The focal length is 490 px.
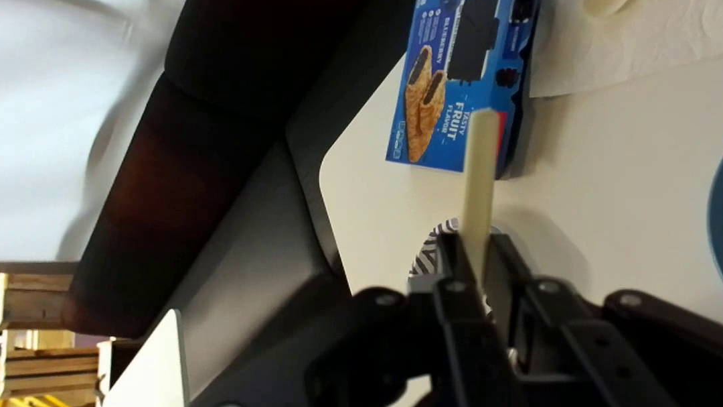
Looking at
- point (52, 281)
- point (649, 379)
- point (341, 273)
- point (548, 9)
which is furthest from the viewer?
point (52, 281)

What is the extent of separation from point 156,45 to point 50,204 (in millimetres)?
666

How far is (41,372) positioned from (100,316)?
39.8 centimetres

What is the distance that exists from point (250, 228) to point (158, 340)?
0.373 meters

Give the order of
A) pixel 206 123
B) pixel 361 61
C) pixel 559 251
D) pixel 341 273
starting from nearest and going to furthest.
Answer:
1. pixel 559 251
2. pixel 361 61
3. pixel 341 273
4. pixel 206 123

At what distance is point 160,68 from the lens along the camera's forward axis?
4.359 ft

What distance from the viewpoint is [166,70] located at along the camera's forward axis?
1207 mm

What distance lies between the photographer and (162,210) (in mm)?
1491

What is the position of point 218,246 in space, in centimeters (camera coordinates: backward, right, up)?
(-156.3, -44.8, -13.6)

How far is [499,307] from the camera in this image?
14.6cm

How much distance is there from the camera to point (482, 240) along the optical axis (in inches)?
6.50

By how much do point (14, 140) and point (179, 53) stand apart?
576 millimetres

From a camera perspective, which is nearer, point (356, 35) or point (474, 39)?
point (474, 39)

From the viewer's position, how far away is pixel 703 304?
34.6 cm

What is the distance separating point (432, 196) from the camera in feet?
1.871

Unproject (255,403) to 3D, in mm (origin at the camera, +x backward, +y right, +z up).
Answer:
(-86, -19, -35)

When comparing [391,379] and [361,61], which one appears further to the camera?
[361,61]

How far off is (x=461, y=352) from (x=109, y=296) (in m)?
1.917

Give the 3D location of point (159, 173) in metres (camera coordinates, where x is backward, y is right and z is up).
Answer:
(-1.385, -0.555, 0.082)

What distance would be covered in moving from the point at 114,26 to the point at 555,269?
3.909 ft

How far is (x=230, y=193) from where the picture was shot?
4.879 ft

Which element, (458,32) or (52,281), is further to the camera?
(52,281)

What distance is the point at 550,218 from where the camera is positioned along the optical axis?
1.476 feet
